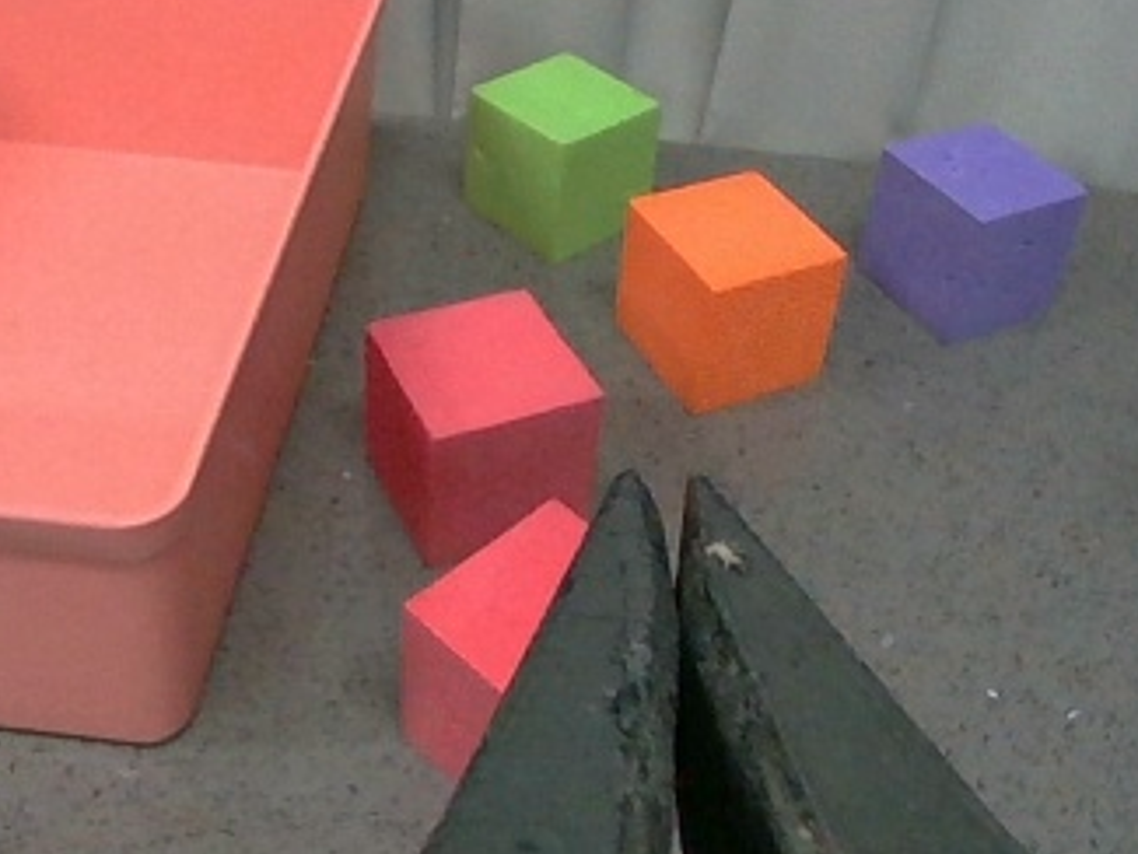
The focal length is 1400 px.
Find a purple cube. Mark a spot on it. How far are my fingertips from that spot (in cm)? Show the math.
Where the fingertips would meet: at (635, 566), depth ≈ 10.2 cm
Purple cube: at (971, 232), depth ≈ 54.5 cm
Ahead = object depth − fingertip depth = 54.5 − 10.2 = 44.3 cm
Right of the fingertips ≈ 17.0 cm
Down from the fingertips ≈ -3.7 cm
Total distance = √(ahead² + right² + down²) = √(44.3² + 17.0² + (-3.7)²) = 47.6 cm
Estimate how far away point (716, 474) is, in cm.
50.3
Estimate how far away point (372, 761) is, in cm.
39.4
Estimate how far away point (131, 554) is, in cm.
32.9
